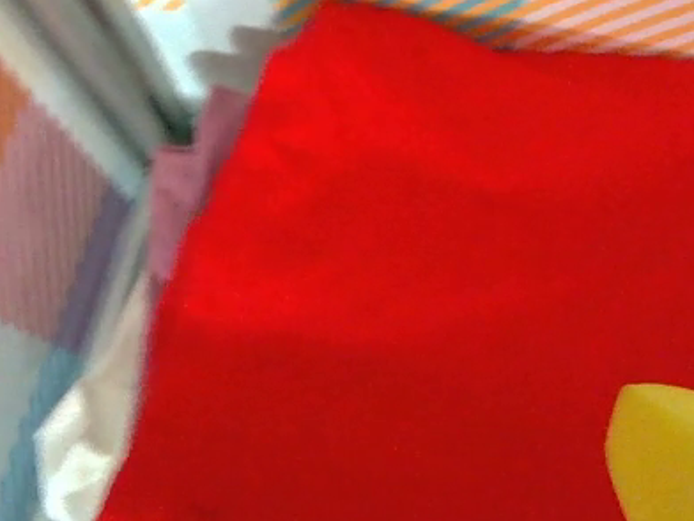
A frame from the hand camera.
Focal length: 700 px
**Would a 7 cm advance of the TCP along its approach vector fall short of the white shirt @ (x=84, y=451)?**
Yep

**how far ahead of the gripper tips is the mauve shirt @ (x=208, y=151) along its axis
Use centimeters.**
About 16.2 cm

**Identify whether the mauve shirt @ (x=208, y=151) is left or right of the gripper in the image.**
Left

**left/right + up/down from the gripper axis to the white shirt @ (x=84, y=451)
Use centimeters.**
6.6 cm left, 13.5 cm down

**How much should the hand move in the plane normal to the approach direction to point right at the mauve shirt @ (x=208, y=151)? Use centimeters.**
2.0 cm left, 3.6 cm down

